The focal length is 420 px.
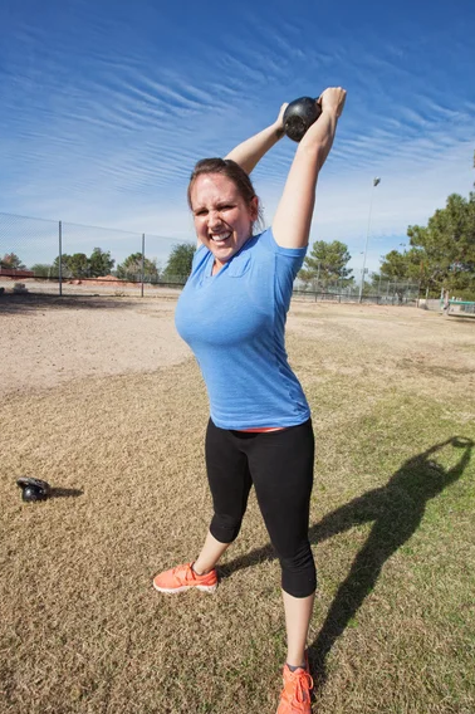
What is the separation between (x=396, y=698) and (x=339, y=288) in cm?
4121

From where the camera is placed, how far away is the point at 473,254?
75.8 feet

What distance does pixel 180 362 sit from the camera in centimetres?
780

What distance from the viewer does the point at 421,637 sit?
2.05 meters

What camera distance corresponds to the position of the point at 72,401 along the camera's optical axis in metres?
5.14

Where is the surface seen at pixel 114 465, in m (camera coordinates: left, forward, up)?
(1.05, 3.62, -0.93)

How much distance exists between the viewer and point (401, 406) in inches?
229

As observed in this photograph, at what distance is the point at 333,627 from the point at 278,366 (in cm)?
144

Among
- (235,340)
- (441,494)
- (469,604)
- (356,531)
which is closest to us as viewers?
(235,340)

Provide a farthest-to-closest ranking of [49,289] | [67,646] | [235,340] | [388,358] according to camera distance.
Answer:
[49,289] > [388,358] > [67,646] > [235,340]

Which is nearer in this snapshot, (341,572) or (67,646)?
(67,646)

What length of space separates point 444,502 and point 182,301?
285 cm

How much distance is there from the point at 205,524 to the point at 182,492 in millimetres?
466

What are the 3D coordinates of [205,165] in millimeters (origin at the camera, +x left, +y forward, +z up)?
(123, 1626, 733)

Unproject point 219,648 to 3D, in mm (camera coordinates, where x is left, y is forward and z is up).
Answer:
(84, 1939, -1345)

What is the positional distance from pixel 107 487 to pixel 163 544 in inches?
33.7

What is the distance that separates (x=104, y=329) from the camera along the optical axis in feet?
35.2

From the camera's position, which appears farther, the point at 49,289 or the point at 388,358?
the point at 49,289

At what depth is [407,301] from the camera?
42009 millimetres

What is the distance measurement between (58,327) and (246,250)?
1005 cm

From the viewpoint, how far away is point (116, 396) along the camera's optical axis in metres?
5.45

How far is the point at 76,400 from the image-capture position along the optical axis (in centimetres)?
520

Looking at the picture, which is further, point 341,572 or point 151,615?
point 341,572
